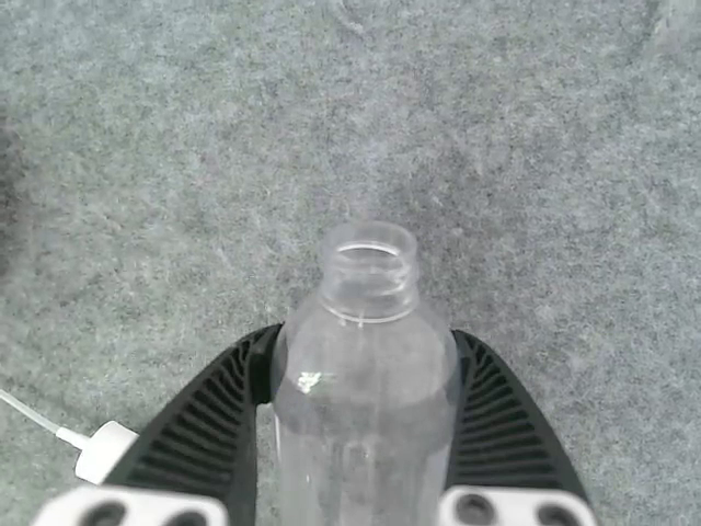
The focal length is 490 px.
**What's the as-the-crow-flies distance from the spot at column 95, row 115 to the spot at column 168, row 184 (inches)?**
2.2 inches

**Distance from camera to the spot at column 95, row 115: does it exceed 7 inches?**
Yes

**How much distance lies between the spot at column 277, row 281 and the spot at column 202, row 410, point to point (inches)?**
5.4 inches

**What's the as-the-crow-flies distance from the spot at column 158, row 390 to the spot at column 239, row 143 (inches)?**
4.9 inches

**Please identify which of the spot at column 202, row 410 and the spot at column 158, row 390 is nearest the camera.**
The spot at column 202, row 410

